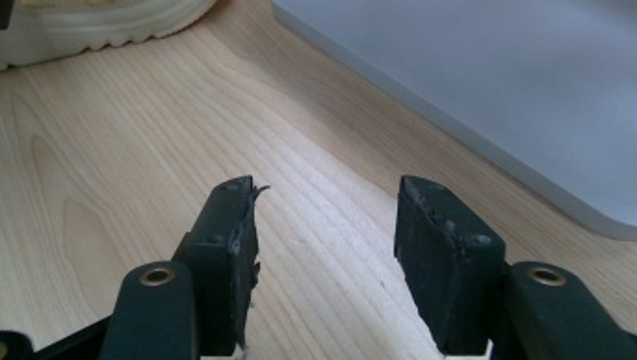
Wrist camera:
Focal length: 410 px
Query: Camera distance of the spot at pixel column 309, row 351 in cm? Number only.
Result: 15.7
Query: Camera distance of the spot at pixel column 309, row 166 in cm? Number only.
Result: 20.0
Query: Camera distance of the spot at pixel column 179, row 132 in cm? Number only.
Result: 22.1
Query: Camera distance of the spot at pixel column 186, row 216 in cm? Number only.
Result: 19.4
